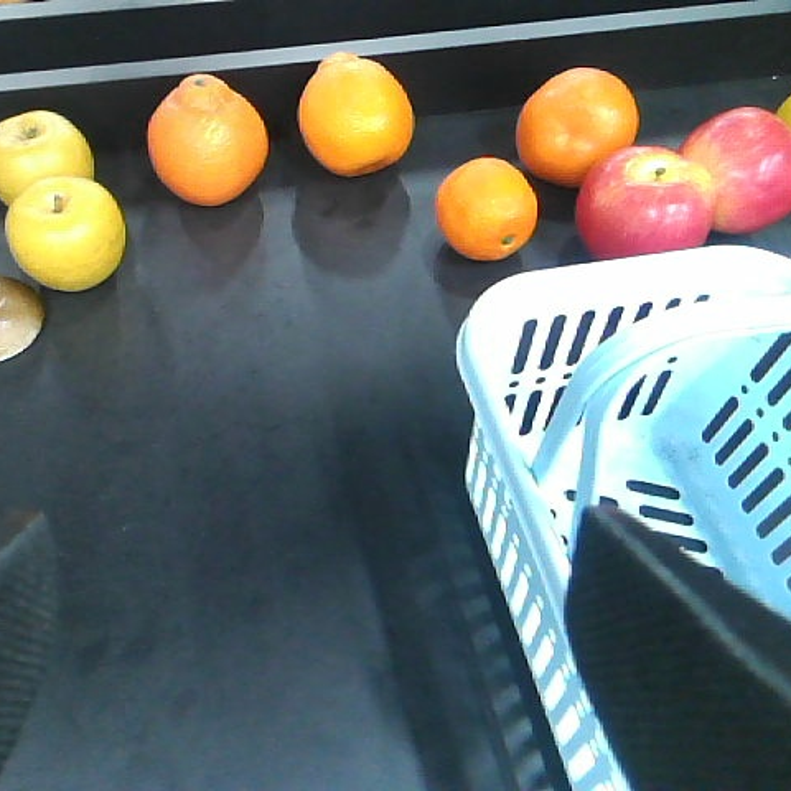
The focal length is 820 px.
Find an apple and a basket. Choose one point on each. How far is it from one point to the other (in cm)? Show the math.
Apple: at (752, 155), depth ≈ 59.3 cm
Basket: at (678, 388), depth ≈ 51.1 cm
Gap across the image ≈ 18.6 cm
Depth gap = 59.3 - 51.1 = 8.2 cm
Total distance = √(gap across the image² + depth gap²) = √(18.6² + 8.2²) = 20.3 cm
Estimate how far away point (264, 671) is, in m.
0.444
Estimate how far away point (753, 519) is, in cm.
47.6
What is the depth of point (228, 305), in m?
0.607
